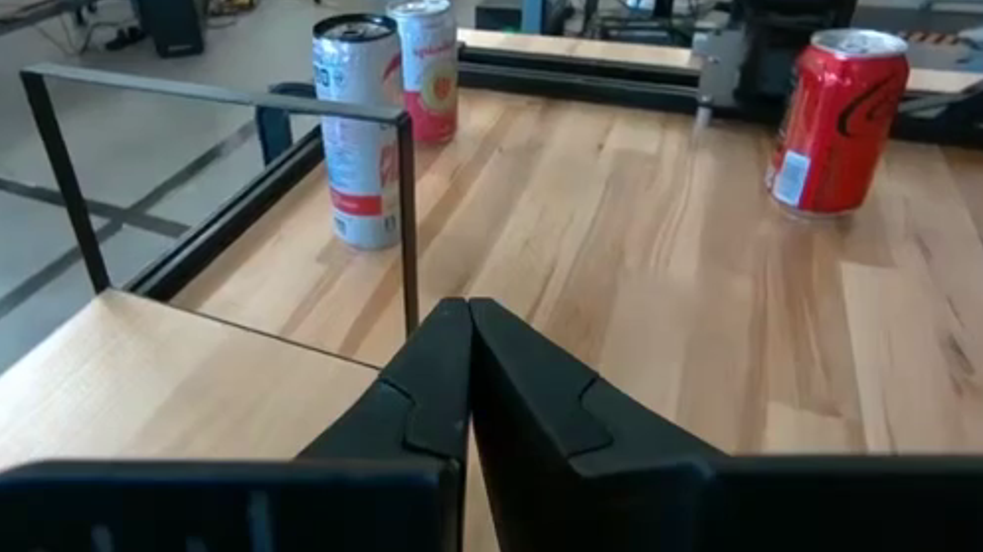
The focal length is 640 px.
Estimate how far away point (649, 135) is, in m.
0.589
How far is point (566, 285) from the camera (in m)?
0.423
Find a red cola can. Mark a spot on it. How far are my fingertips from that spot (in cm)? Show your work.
Where the fingertips would meet: at (471, 329), depth ≈ 11.0 cm
Red cola can: at (853, 62), depth ≈ 40.2 cm
Forward = object depth - fingertip depth = 40.2 - 11.0 = 29.2 cm
Right of the fingertips ≈ 27.0 cm
Down from the fingertips ≈ -11.8 cm
Distance = sqrt(forward^2 + right^2 + down^2) = sqrt(29.2^2 + 27.0^2 + (-11.8)^2) = 41.5 cm
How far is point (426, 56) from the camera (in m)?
0.547
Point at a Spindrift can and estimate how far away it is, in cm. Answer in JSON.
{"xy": [422, 14], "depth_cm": 53.2}
